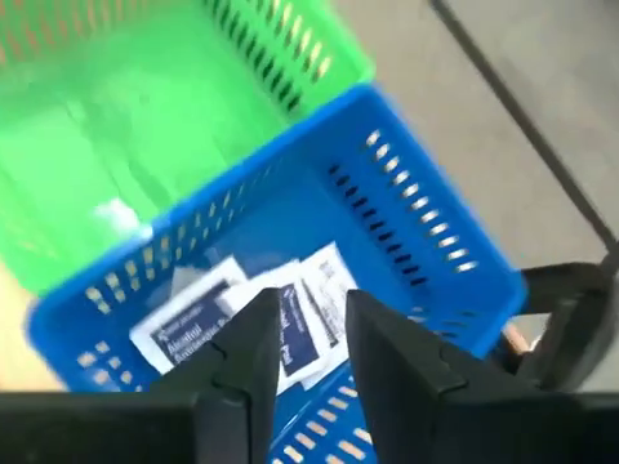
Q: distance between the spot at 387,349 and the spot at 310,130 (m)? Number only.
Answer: 0.100
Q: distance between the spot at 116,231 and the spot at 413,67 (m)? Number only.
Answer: 1.529
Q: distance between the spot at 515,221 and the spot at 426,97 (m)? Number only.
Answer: 0.531
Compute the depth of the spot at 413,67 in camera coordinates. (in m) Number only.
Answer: 1.517
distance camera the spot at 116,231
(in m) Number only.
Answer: 0.174
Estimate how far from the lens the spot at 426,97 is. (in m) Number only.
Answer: 1.503
